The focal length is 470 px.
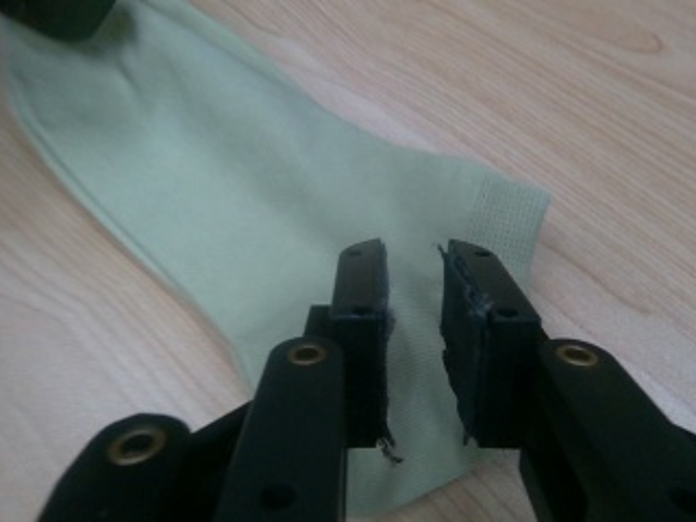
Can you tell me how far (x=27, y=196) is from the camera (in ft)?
0.52

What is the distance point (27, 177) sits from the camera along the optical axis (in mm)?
160

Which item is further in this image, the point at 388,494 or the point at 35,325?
the point at 35,325

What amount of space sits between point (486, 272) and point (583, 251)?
0.07m

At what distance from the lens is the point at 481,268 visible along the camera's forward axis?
8.9cm

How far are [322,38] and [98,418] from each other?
14.8cm

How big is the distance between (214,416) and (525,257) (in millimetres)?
97

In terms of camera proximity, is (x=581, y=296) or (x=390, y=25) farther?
(x=390, y=25)

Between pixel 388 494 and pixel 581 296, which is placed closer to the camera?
pixel 388 494

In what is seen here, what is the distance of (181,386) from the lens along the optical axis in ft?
0.44

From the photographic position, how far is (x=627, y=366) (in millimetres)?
131

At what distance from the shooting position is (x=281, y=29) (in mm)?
180

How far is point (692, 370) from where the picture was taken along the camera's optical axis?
130 mm

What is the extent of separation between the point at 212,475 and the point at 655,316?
133 millimetres

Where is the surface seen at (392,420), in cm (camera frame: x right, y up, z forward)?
(1.0, -3.5, 10.2)

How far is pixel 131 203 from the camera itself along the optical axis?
0.15 metres

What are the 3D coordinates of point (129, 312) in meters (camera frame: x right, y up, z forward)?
(-0.065, -0.015, 0.142)

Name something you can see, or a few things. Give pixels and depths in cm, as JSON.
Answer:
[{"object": "ribbed cuff", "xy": [505, 218], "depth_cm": 13.3}]
